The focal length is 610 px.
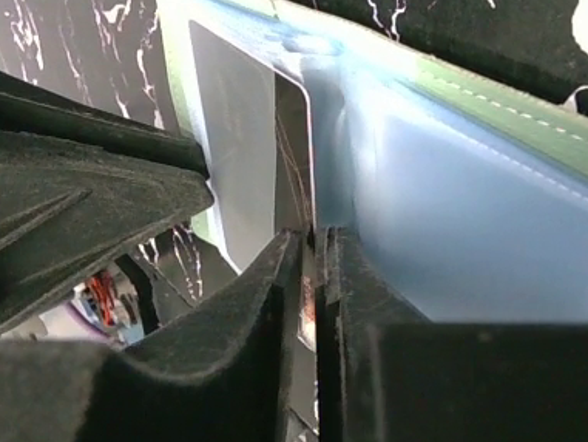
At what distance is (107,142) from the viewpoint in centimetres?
18.5

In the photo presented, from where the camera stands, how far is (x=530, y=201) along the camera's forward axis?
4.11 inches

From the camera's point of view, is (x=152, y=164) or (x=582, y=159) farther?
(x=152, y=164)

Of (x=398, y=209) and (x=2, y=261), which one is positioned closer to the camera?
(x=398, y=209)

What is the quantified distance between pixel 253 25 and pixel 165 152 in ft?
0.18

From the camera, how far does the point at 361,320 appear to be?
0.281 ft

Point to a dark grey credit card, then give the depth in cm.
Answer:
[241,149], 17.7 cm

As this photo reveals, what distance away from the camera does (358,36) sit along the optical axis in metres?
0.13

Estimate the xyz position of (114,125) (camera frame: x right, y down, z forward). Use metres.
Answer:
(-0.054, -0.029, 0.186)

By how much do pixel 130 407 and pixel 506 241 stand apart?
8.5 centimetres

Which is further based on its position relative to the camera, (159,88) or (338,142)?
(159,88)

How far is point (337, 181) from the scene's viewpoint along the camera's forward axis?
0.15 meters

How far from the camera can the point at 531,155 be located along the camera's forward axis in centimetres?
10.1

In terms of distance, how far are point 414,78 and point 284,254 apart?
1.74 inches

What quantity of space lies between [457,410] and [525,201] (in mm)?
81

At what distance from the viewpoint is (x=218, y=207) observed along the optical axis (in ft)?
0.67

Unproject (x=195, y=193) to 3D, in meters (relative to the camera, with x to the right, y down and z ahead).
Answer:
(-0.030, -0.009, 0.188)

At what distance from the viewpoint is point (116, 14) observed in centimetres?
22.9
